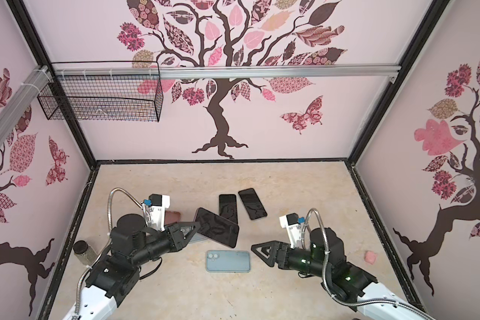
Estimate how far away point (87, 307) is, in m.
0.490
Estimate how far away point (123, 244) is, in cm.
53.9
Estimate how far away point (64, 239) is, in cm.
104.2
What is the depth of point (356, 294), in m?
0.559
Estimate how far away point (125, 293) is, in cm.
54.8
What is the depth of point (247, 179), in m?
1.169
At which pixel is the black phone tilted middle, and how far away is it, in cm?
(251, 201), 108.3 cm
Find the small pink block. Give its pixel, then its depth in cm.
(369, 256), 92.7 cm
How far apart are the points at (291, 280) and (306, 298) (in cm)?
6.7
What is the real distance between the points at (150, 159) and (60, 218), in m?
0.454
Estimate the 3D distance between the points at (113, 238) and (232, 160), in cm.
80.1
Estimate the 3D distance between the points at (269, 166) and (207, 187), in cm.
30.1
